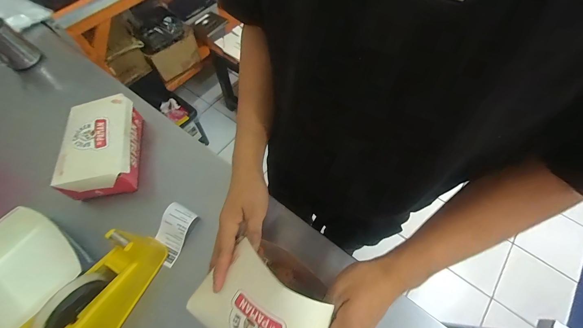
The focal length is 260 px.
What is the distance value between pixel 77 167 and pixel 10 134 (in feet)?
2.266

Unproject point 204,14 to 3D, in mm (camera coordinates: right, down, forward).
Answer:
(-517, -892, 1519)

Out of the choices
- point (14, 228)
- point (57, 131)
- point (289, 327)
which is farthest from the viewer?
point (57, 131)

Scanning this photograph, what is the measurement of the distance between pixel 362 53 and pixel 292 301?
481 mm

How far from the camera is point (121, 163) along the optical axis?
1.479 feet

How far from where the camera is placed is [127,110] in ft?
1.668

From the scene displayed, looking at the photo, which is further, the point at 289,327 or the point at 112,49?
the point at 112,49

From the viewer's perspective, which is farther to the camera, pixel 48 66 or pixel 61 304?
pixel 48 66

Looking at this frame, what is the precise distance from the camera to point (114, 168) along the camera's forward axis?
1.445ft

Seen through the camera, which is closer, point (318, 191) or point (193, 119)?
point (318, 191)

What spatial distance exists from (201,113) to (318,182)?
1270 millimetres

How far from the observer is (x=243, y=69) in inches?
14.87

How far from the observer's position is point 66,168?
0.430 metres

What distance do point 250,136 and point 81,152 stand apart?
1.056ft

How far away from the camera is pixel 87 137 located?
1.519ft

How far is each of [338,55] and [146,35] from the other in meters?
1.037

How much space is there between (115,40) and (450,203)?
52.24 inches

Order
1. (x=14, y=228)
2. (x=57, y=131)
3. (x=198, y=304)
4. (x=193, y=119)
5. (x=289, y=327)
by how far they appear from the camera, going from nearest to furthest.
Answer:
(x=289, y=327)
(x=198, y=304)
(x=14, y=228)
(x=57, y=131)
(x=193, y=119)

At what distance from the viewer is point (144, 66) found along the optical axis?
1.322 metres

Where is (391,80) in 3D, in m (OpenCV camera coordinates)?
(0.213, -0.177, 0.544)

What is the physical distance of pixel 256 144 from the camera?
14.27 inches

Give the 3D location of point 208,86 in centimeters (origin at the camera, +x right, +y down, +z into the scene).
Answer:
(-57.9, -53.7, 177.8)

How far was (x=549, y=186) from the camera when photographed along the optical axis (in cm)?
25.8
